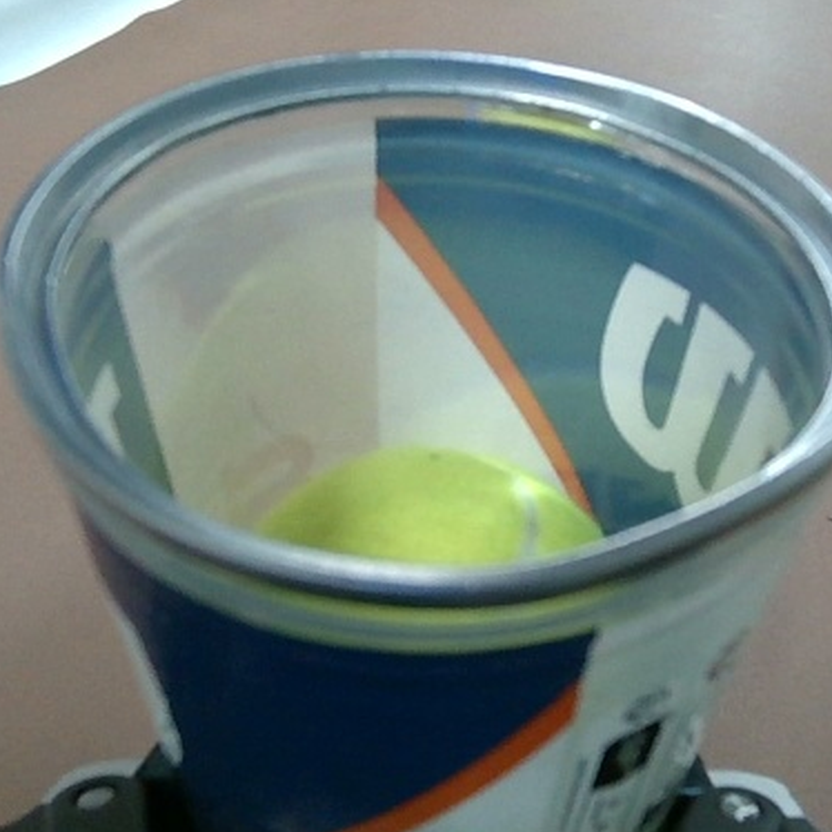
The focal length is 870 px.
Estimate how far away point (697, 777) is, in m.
0.121
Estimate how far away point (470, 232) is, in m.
0.151
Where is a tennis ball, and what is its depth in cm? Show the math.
Pixel: (403, 503)
Edges: (290, 495), (590, 517)
Size in pixels = sqrt((590 - 290)**2 + (517 - 495)**2) = 301 px
Real size ~ 6.0 cm
Depth = focal length * real size / size in pixels = 870 * 6.0 / 301 = 17.3 cm
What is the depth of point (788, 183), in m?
0.122
